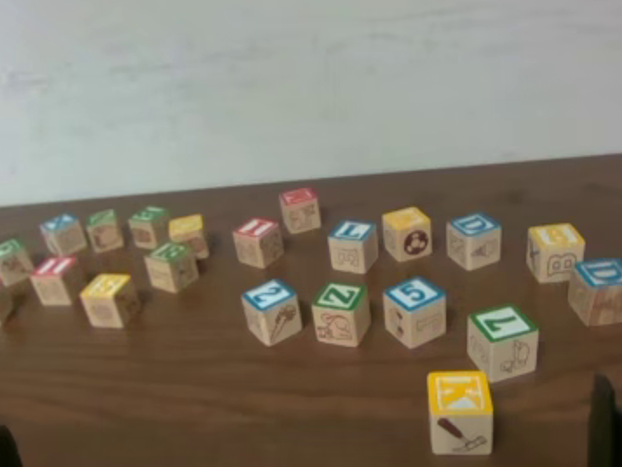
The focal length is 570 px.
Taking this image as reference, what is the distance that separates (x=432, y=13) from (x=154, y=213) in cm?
32.3

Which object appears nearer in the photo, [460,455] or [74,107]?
[460,455]

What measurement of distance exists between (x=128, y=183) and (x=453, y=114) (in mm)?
375

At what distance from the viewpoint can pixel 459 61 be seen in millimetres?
562

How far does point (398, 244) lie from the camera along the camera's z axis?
453mm

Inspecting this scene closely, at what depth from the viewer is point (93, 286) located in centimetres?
43.1

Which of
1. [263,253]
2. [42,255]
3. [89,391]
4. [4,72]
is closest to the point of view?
[89,391]

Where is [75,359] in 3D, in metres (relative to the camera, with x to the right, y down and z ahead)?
(-0.172, 0.092, 0.404)

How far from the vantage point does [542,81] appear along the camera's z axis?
563mm

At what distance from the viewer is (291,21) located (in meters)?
0.562

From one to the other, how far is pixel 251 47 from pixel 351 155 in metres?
0.152

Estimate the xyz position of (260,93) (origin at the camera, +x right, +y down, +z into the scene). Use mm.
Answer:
(-53, -146, 597)

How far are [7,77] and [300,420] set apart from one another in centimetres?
52.4

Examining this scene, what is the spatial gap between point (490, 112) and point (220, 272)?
0.317 meters

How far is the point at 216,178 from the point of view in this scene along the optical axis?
25.55 inches

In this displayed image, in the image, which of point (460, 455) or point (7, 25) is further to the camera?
point (7, 25)

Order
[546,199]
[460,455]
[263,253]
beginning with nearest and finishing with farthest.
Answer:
[460,455]
[263,253]
[546,199]

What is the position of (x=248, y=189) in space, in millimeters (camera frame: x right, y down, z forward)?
(-71, -49, 636)

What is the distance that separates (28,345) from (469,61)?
1.542 feet

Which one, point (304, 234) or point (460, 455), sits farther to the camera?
point (304, 234)

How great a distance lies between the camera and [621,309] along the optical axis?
35.7 cm

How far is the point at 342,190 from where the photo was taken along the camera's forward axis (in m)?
0.597

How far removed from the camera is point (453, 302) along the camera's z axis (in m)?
0.404
